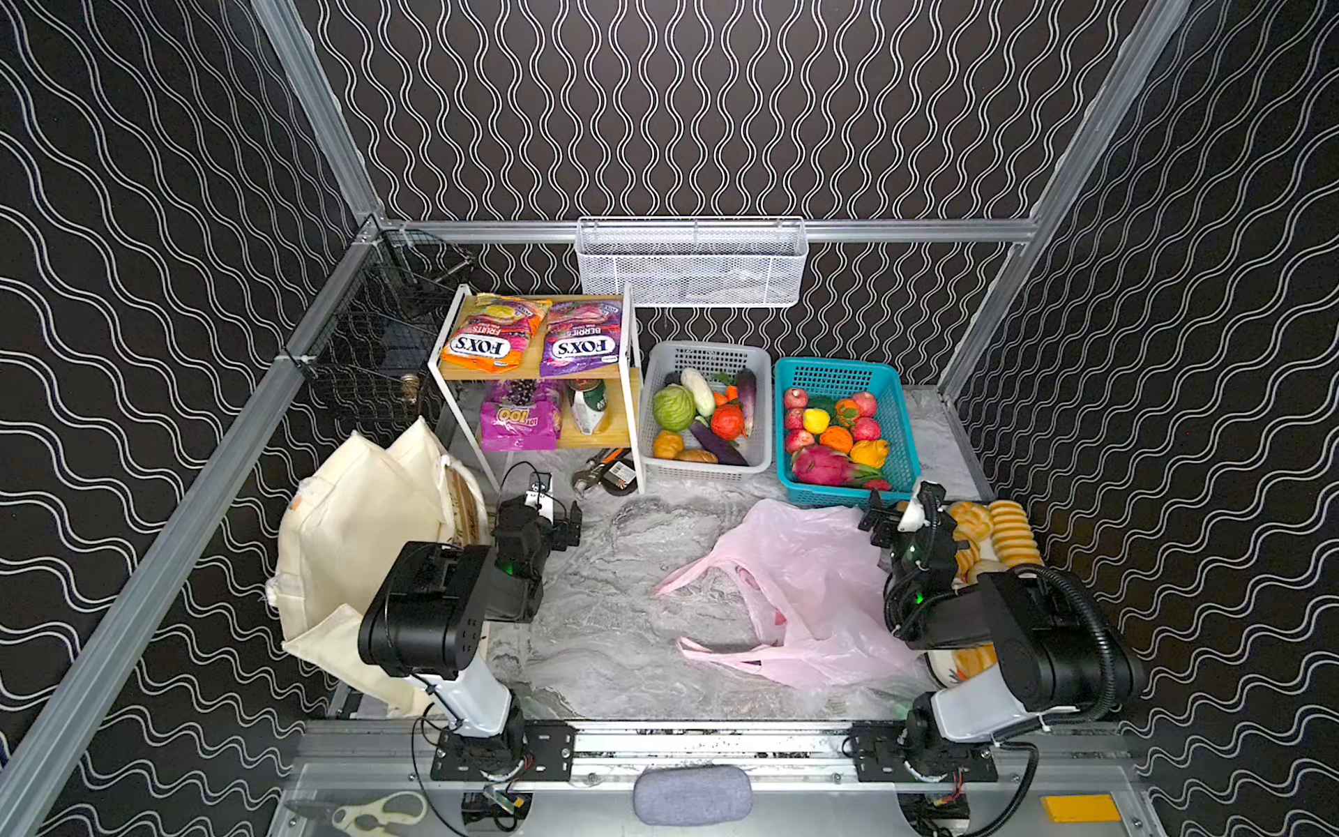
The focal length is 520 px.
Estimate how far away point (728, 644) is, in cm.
86.4
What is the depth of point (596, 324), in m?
0.81
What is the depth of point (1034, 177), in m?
0.89
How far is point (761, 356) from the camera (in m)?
1.16
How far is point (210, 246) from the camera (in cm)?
60.8
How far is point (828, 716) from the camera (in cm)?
79.5
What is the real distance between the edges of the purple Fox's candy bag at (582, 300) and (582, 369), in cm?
13.0
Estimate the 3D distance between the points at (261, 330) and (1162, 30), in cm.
128.2
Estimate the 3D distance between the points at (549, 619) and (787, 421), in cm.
62.1
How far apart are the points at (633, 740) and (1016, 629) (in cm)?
55.1
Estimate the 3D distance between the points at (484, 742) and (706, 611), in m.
0.39
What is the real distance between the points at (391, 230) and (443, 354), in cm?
32.3
